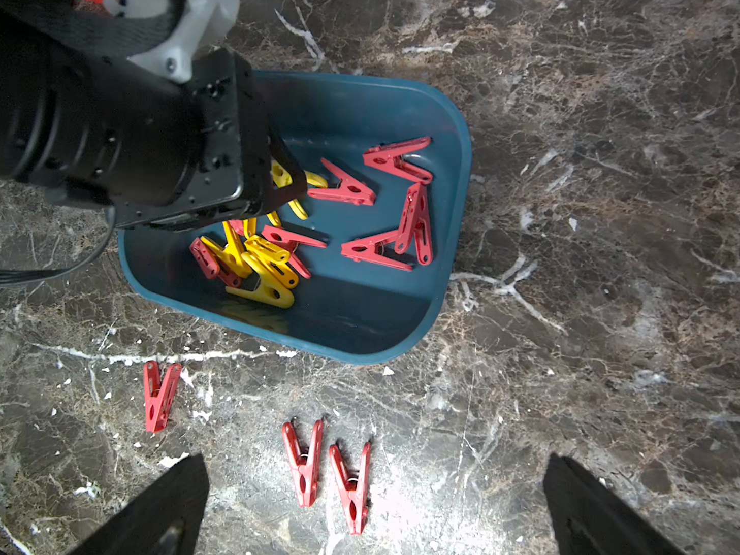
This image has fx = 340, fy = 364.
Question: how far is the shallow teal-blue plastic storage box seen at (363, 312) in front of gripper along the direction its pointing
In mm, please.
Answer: 162

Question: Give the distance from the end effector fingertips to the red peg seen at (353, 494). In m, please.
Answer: 0.173

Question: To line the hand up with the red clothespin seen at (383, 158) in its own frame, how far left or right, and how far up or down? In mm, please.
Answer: right 6, up 46

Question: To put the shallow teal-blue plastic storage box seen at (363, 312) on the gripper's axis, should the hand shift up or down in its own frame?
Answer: down

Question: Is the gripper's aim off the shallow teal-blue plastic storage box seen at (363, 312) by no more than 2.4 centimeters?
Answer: No.

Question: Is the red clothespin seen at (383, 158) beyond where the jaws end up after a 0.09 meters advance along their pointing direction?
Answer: Yes.

